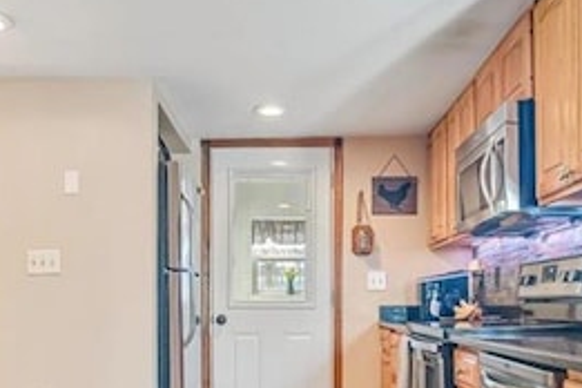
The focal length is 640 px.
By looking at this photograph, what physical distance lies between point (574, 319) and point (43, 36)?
2.43m

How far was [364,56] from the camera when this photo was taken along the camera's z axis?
120 inches

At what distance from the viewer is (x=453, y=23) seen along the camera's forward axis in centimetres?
271

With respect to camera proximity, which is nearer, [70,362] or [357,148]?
[70,362]

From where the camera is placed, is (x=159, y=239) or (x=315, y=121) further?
(x=315, y=121)

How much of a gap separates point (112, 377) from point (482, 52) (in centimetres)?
232

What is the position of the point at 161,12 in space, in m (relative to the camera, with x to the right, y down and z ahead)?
(-0.50, -0.67, 2.58)

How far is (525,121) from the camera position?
8.54ft

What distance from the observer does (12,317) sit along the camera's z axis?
3.12 m

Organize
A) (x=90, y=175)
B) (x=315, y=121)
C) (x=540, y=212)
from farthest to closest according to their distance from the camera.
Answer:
1. (x=315, y=121)
2. (x=90, y=175)
3. (x=540, y=212)

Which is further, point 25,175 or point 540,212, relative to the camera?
point 25,175

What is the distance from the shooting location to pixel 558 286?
2583 millimetres

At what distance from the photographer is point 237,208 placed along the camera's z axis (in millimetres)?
4601

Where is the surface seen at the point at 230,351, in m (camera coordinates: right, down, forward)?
(-0.43, 1.12, 4.38)

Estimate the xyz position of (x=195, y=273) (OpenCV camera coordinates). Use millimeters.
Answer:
(-605, 515, 3983)

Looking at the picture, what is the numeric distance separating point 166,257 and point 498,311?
1.81 meters

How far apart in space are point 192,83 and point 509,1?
62.4 inches

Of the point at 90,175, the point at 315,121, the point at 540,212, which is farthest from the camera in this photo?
the point at 315,121

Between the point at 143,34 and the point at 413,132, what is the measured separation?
223 centimetres

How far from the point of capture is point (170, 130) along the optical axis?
3928mm

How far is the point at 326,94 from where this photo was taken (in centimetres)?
360

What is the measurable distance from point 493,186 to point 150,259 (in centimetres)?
165

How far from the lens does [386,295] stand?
4387 millimetres
